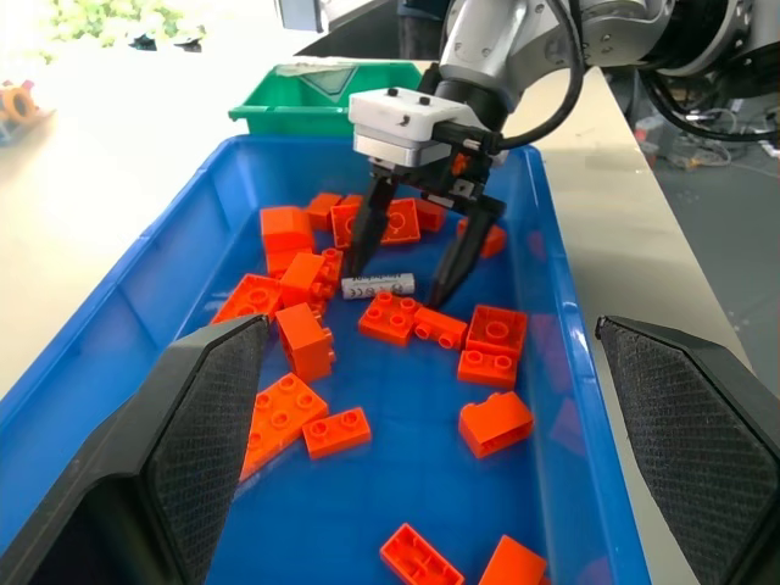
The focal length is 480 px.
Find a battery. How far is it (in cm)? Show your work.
Position in the image: (363, 287)
Opposite edges: (341, 289), (414, 283)
Apparent span = sqrt((414 - 341)^2 + (289 - 283)^2) = 73 px
Actual span ≈ 4.5 cm
Distance from the camera = focal length * actual span / apparent span = 480 * 4.5 / 73 = 29.6 cm
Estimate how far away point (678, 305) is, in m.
0.305
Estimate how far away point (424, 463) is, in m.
0.222
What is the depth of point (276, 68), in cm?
44.5
